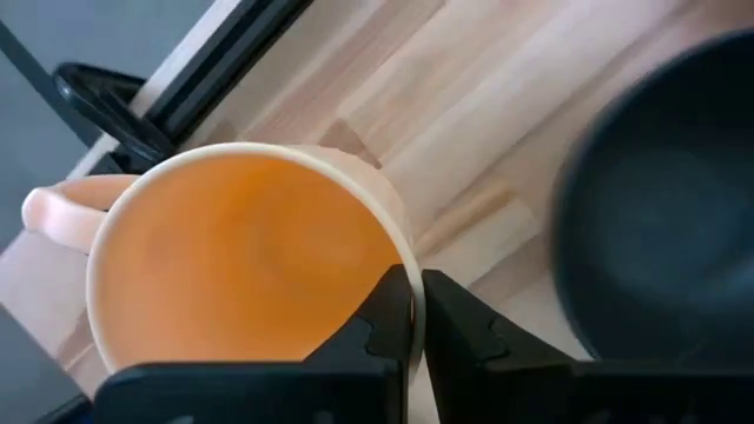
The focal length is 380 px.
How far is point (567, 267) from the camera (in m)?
0.197
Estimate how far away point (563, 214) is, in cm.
19.3
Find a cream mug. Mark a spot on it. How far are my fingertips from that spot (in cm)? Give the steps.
Where the fingertips would meet: pixel (415, 283), depth ≈ 11.0 cm
Cream mug: pixel (244, 243), depth ≈ 14.7 cm
Forward = object depth − fingertip depth = 14.7 − 11.0 = 3.7 cm
Right of the fingertips ≈ -6.2 cm
Down from the fingertips ≈ -0.9 cm
Distance = √(forward² + right² + down²) = √(3.7² + (-6.2)² + (-0.9)²) = 7.3 cm
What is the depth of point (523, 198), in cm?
24.7
